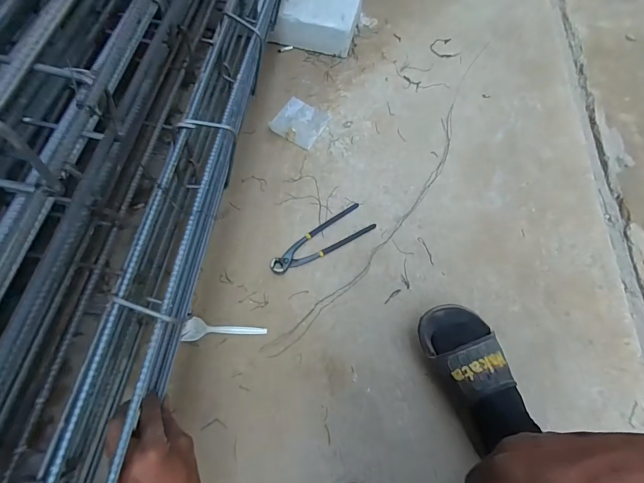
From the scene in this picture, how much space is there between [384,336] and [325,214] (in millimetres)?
256

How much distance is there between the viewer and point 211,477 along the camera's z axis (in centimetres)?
50.8

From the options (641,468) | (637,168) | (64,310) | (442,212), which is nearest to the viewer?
(641,468)

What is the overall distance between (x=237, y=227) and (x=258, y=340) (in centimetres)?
21.8

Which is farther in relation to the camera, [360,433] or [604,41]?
[604,41]

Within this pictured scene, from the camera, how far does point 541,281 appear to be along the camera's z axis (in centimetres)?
66.0

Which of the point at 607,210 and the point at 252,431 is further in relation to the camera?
the point at 607,210

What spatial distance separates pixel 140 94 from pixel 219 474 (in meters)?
0.529

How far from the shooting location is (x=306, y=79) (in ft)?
2.755

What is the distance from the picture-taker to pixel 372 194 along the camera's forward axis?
720 millimetres

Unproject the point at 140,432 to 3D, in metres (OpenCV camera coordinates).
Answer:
(-0.184, 0.194, 0.354)

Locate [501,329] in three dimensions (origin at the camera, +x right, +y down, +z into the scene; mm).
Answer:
(315, 155, 616)

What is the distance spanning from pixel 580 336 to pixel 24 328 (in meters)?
0.777

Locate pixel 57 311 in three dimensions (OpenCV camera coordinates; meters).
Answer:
(-0.261, 0.069, 0.346)

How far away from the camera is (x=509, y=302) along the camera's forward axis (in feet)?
2.093

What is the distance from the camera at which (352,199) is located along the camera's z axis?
71.3 centimetres

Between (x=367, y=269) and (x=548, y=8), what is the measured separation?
0.998 meters

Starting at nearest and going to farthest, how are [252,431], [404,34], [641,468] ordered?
[641,468] < [252,431] < [404,34]

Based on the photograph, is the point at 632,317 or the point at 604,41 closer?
the point at 632,317

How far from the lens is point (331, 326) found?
0.602 meters

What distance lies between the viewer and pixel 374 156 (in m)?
0.758

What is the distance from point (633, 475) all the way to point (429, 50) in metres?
0.954

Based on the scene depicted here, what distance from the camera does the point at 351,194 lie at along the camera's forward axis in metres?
0.717
